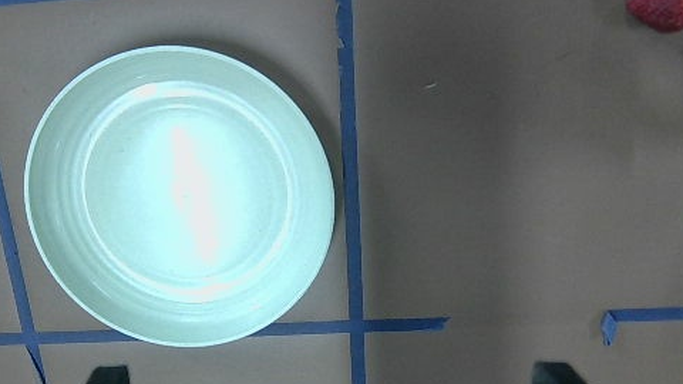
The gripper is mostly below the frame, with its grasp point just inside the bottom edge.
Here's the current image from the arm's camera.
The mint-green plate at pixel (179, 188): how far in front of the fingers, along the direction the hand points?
27.8 centimetres
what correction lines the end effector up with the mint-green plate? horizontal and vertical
left by 8.4 centimetres, up by 0.1 centimetres
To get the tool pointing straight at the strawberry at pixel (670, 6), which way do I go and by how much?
right by 19.5 centimetres, up by 11.0 centimetres
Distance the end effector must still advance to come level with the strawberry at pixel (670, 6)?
23.4 centimetres
